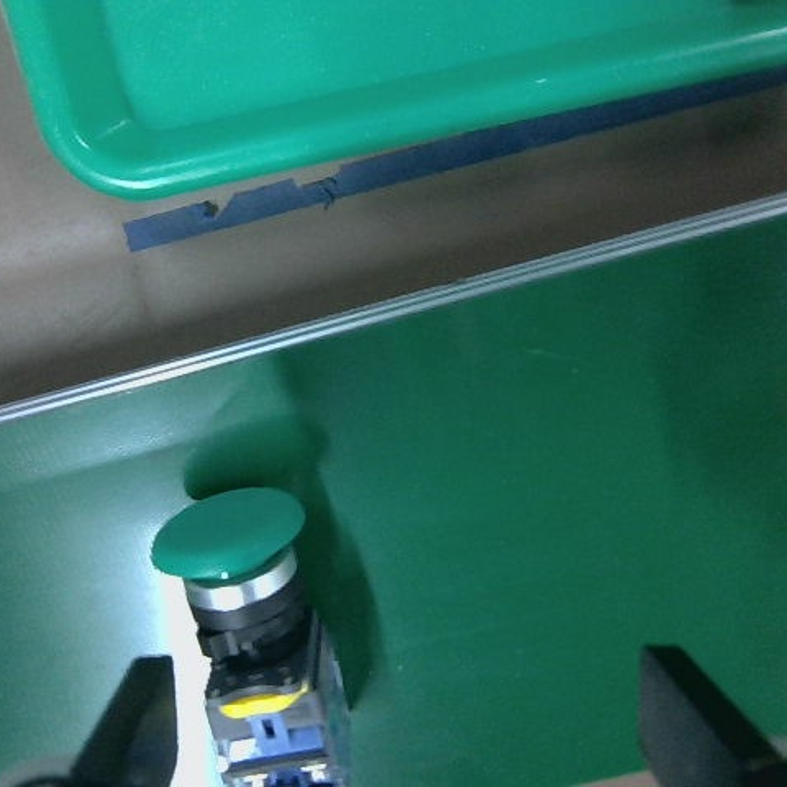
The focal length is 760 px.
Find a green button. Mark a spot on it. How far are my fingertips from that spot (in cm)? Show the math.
Where the fingertips would meet: at (402, 668), depth ≈ 16.0 cm
Green button: at (228, 533), depth ≈ 18.4 cm
Ahead = object depth - fingertip depth = 18.4 - 16.0 = 2.4 cm
Right of the fingertips ≈ -4.0 cm
Down from the fingertips ≈ -2.4 cm
Distance = sqrt(ahead^2 + right^2 + down^2) = sqrt(2.4^2 + (-4.0)^2 + (-2.4)^2) = 5.2 cm
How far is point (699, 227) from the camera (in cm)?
18.7
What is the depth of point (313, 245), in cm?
25.3
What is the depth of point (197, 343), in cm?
26.3
